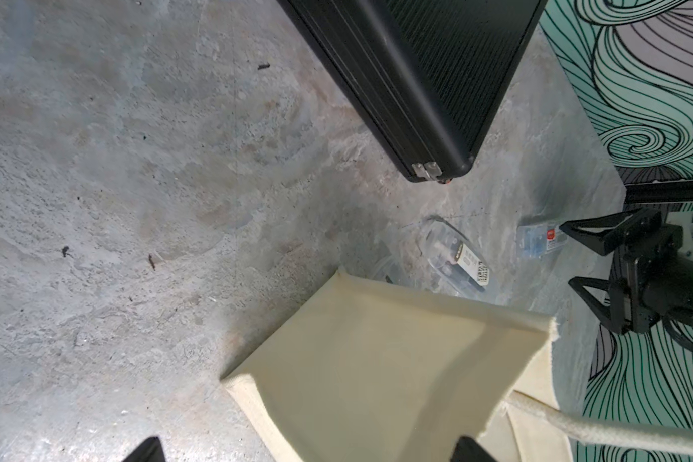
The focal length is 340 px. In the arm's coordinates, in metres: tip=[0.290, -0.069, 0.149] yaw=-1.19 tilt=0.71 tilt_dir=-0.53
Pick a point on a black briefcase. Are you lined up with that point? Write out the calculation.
Black briefcase: at (416, 23)
Going straight down, the gripper lands at: (180, 332)
Gap right in the image: about 0.141 m
Gap up in the image: about 0.188 m
Image right, in the arm's axes = (cos(yaw), sin(yaw)) = (cos(-1.19), sin(-1.19)) = (0.372, -0.928)
Image up, in the arm's axes = (-sin(yaw), cos(yaw)) = (0.928, 0.372)
Move = gap right * image right + gap up * image up = 0.141 * (0.372, -0.928) + 0.188 * (0.928, 0.372) = (0.227, -0.061) m
Goal = tip + move = (0.290, -0.069) + (0.227, -0.061) = (0.517, -0.130) m
Length of the move = sqrt(0.227^2 + (-0.061)^2) = 0.235 m
Lined up (within 0.02 m)? 0.235 >= 0.02, so no
